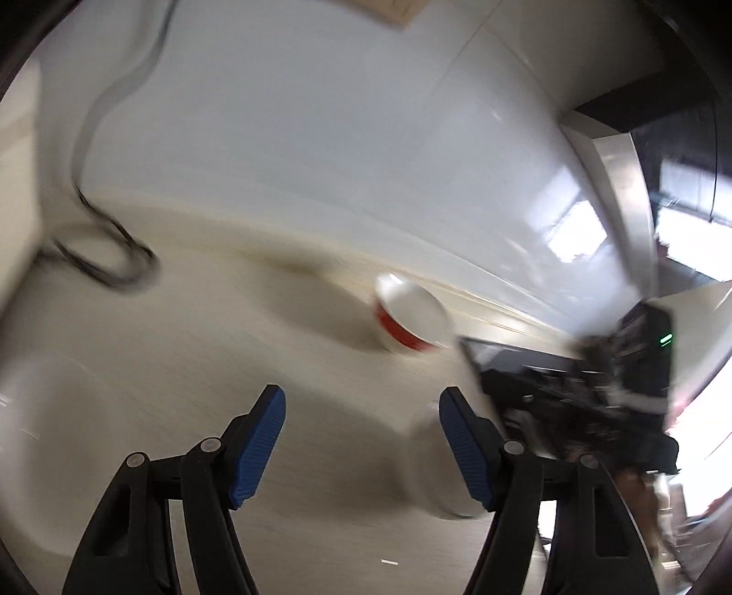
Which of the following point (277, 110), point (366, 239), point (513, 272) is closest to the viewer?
point (277, 110)

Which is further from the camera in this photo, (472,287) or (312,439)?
(472,287)

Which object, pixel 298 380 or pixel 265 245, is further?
pixel 265 245

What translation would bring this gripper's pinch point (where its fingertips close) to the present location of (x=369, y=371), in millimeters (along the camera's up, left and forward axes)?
(-30, -8, 184)

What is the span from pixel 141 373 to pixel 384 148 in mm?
327

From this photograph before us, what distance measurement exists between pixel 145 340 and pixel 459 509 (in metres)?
0.304

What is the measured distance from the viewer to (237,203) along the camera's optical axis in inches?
11.01

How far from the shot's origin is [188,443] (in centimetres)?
16.6

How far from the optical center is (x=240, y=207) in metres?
0.284

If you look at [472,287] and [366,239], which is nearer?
[366,239]

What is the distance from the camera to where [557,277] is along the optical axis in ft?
1.769

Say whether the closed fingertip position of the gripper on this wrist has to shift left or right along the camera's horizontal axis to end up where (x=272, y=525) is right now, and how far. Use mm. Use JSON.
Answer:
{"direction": "left", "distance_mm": 65}

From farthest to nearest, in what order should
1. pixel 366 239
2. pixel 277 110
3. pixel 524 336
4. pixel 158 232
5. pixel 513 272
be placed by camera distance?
1. pixel 524 336
2. pixel 513 272
3. pixel 366 239
4. pixel 158 232
5. pixel 277 110

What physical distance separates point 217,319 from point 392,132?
0.271 m

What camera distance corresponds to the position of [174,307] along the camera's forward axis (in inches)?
9.30

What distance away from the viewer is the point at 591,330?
0.827 meters

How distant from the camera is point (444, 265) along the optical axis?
436 mm

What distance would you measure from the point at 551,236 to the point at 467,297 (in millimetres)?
216

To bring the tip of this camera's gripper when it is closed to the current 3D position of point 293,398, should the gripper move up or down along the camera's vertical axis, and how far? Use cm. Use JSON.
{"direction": "down", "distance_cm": 4.2}

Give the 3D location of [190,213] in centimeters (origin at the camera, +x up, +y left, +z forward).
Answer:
(11.5, 19.7, 26.5)

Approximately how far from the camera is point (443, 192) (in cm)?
33.6

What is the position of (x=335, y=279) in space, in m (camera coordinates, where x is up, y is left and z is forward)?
(0.047, 0.038, 0.393)

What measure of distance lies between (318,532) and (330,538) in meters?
0.011

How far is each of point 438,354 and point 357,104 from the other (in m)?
0.345

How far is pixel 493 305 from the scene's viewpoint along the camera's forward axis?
557mm

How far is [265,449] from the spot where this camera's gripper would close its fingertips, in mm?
59

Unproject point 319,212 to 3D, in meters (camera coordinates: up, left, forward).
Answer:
(0.120, 0.051, 0.319)
